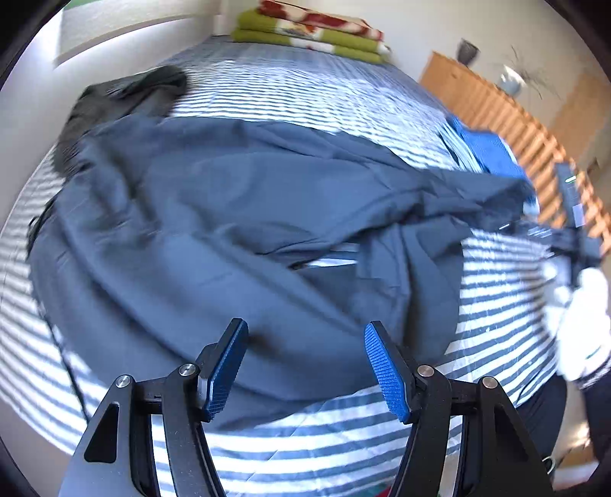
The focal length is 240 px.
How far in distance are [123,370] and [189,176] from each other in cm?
22.4

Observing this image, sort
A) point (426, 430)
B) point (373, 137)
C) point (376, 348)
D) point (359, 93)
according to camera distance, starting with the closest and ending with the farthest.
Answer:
point (426, 430)
point (376, 348)
point (373, 137)
point (359, 93)

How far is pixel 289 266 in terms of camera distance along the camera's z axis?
0.744 ft

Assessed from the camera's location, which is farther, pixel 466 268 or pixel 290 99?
pixel 290 99

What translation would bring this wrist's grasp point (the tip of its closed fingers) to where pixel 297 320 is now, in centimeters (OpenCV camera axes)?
(-0.6, 1.5, 5.4)

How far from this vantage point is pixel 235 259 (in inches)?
7.92

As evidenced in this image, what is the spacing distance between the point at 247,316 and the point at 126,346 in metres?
0.12

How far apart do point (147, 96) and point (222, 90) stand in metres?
0.18

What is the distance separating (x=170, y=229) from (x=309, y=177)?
0.17 m

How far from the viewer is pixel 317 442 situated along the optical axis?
0.15m

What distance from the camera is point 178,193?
234 mm

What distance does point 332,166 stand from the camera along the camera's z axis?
29.5 cm

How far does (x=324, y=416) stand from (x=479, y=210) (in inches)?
15.55

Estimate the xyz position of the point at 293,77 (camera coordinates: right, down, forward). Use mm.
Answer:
(-35, -522, 538)

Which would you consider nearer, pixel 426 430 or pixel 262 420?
pixel 426 430

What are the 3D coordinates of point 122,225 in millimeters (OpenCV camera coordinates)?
(-195, -35, 196)

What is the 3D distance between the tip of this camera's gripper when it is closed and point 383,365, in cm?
5.6

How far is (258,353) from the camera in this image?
0.17 m

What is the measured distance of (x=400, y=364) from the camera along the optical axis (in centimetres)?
7.7

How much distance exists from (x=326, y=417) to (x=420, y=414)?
147mm

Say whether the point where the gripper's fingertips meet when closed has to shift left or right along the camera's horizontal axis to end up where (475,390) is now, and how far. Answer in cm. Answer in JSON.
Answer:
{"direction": "right", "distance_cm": 6.2}

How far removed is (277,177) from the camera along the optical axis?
0.28m

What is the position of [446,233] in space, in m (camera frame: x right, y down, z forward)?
(0.185, -0.032, 0.269)

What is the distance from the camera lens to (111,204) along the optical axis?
19.6 centimetres

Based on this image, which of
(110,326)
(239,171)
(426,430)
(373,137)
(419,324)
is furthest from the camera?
(373,137)

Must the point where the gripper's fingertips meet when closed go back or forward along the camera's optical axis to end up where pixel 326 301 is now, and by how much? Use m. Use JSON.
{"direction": "forward", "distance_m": 0.066}

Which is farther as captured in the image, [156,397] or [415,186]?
[415,186]
